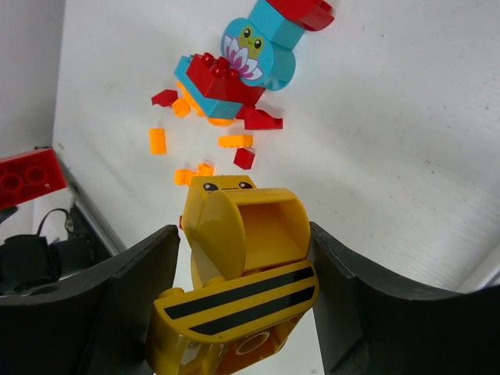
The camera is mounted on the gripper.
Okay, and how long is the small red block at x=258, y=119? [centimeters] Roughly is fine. about 3 cm
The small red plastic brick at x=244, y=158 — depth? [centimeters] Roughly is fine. about 29 cm
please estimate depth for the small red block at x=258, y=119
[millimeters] about 268 mm
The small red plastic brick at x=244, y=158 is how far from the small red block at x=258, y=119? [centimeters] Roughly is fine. about 4 cm
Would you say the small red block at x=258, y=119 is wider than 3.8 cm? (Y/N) N
